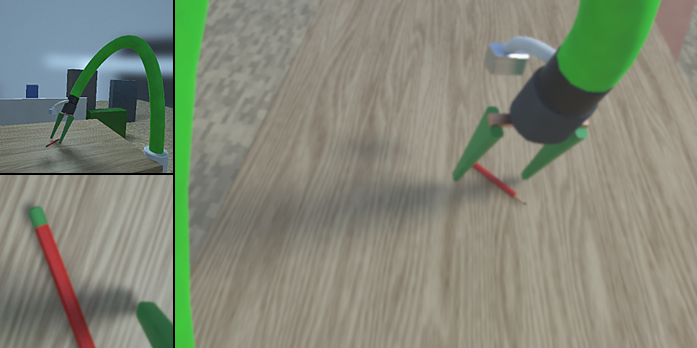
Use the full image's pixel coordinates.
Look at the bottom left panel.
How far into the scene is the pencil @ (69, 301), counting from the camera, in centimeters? 12.0 cm
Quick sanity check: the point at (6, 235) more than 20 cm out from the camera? nope
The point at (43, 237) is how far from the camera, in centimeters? 12.1 cm
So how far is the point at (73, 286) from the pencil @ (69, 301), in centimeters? 1.0 cm
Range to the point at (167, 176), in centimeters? 13.5 cm
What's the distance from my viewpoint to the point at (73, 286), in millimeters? 128 mm
